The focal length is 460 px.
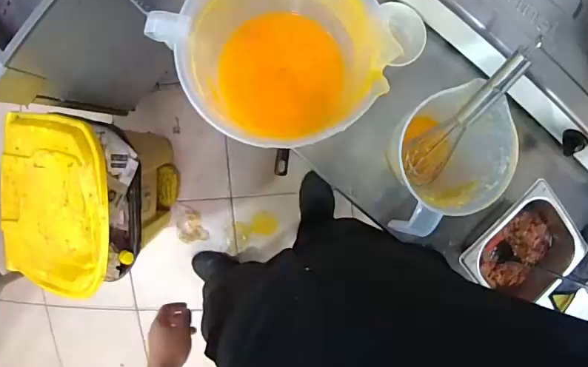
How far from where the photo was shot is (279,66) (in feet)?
1.982

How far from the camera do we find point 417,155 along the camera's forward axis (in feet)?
2.172

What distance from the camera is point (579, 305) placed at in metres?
0.724

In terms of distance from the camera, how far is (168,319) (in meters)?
0.697

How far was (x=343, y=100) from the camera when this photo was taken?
1.971 ft

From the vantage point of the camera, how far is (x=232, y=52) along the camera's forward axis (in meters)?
0.606

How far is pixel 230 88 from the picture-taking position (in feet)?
1.997

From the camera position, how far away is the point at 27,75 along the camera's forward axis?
714 mm
